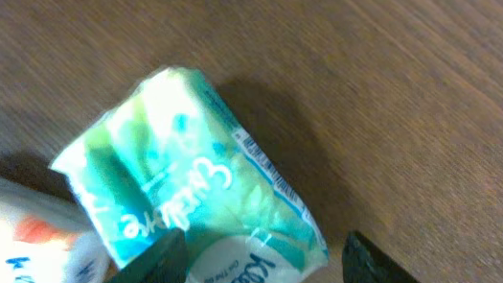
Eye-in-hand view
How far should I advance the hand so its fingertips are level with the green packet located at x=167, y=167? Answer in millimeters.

About 5 mm along the axis.

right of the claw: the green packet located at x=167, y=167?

Nope

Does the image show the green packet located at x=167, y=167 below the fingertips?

Nope.

